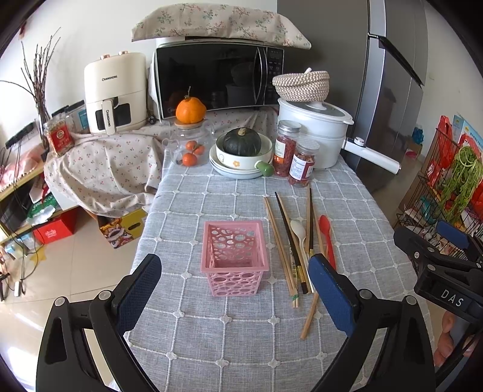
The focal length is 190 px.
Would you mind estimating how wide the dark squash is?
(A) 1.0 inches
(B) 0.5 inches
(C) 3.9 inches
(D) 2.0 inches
C
